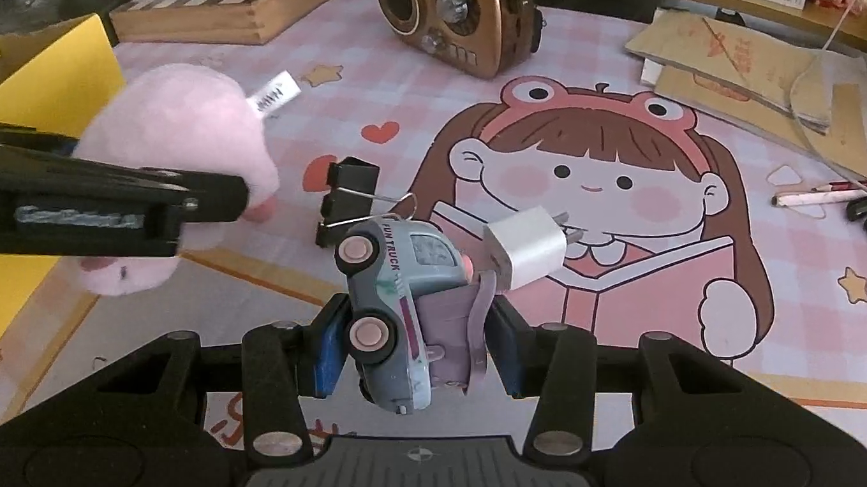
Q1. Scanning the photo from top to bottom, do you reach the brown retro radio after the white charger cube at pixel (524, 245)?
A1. no

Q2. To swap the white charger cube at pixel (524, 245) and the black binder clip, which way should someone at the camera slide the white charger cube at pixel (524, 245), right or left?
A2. left

